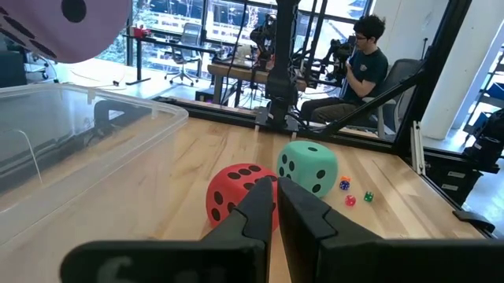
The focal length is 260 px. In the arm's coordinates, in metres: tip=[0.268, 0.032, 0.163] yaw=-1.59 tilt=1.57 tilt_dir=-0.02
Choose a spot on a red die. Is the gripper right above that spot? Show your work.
Red die: at (237, 178)
Where the gripper would land: below the image
Error right in the image ≈ -0.016 m
Error up in the image ≈ 0.185 m
Image right, in the arm's axes = (cos(yaw), sin(yaw)) = (cos(-1.59), sin(-1.59)) = (-0.019, -1.000)
Image up, in the arm's axes = (-sin(yaw), cos(yaw)) = (1.000, -0.019)
Move = error right * image right + error up * image up = -0.016 * (-0.019, -1.000) + 0.185 * (1.000, -0.019) = (0.185, 0.012) m
Target = tip + move = (0.268, 0.032) + (0.185, 0.012) = (0.453, 0.044) m
Distance to move = sqrt(0.185^2 + 0.012^2) = 0.185 m
Lined up (within 0.02 m)? 0.185 >= 0.02, so no
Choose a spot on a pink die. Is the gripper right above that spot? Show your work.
Pink die: at (350, 200)
Where the gripper would land: below the image
Error right in the image ≈ 0.189 m
Error up in the image ≈ 0.294 m
Image right, in the arm's axes = (cos(yaw), sin(yaw)) = (cos(-1.59), sin(-1.59)) = (-0.019, -1.000)
Image up, in the arm's axes = (-sin(yaw), cos(yaw)) = (1.000, -0.019)
Move = error right * image right + error up * image up = 0.189 * (-0.019, -1.000) + 0.294 * (1.000, -0.019) = (0.290, -0.195) m
Target = tip + move = (0.268, 0.032) + (0.290, -0.195) = (0.558, -0.163) m
Distance to move = sqrt(0.290^2 + (-0.195)^2) = 0.349 m
Lined up (within 0.02 m)? 0.349 >= 0.02, so no
